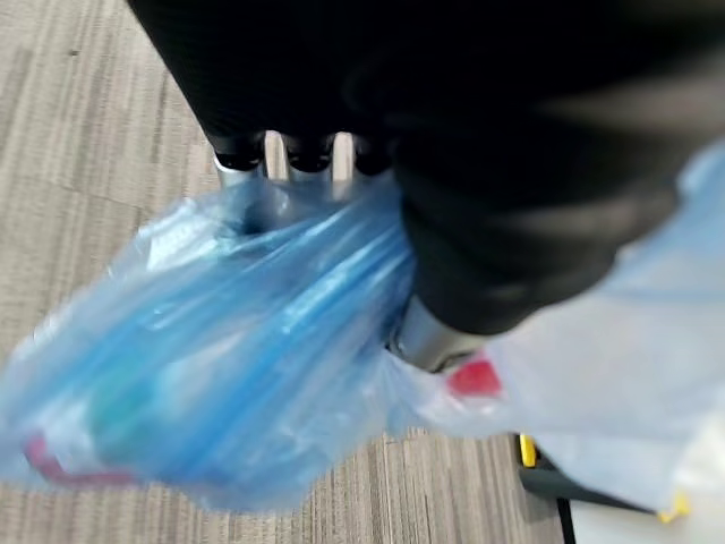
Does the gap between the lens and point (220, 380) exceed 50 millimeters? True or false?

True.

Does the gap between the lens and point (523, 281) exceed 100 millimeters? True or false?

False.

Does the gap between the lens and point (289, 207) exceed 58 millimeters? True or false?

True.

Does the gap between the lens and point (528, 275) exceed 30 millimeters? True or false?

True.

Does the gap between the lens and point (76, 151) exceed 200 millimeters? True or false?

True.

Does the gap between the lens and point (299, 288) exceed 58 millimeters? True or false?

True.

